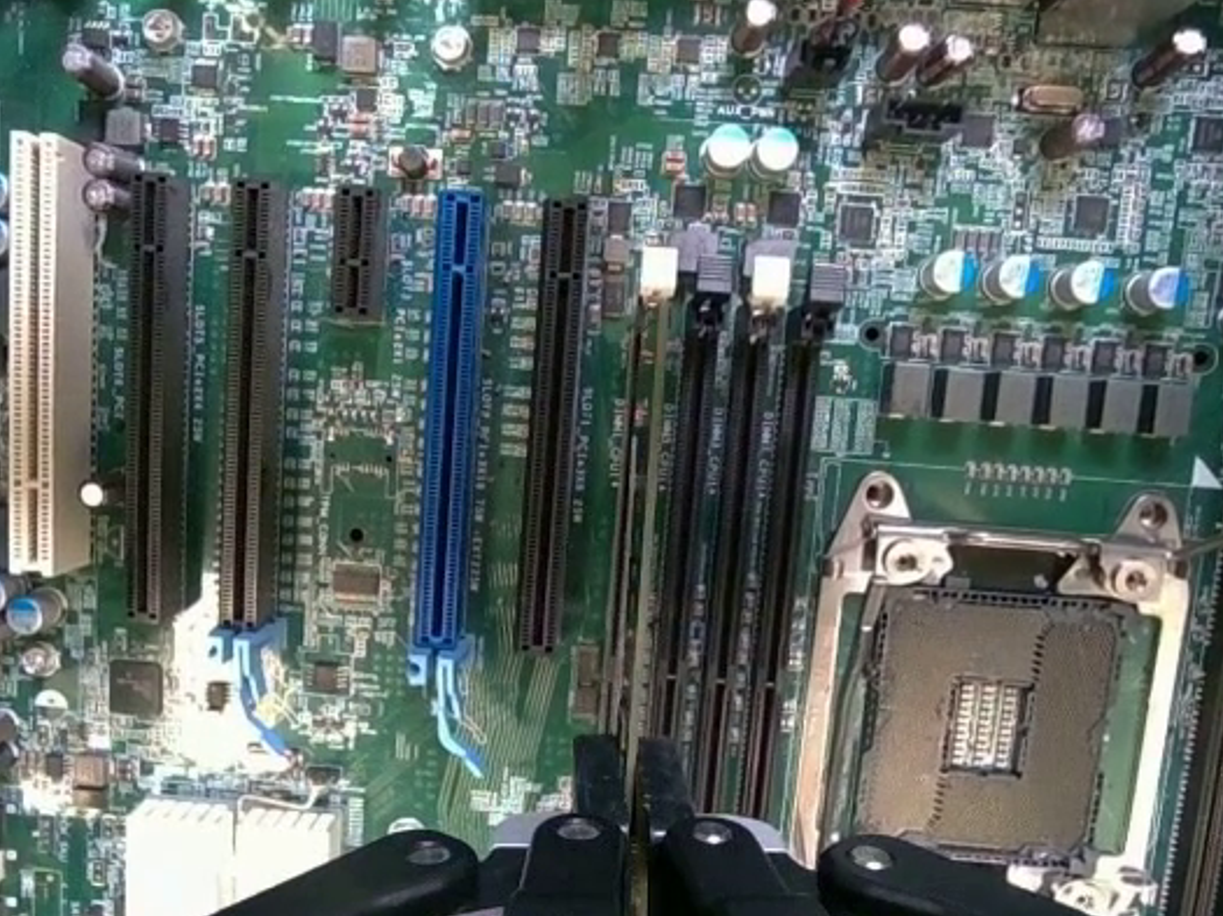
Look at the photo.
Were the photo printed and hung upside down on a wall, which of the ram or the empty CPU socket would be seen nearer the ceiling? the empty CPU socket
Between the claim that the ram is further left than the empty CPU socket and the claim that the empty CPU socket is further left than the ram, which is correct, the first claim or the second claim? the first claim
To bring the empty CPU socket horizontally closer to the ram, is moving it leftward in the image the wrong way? no
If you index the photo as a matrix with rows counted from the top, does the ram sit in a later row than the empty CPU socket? no
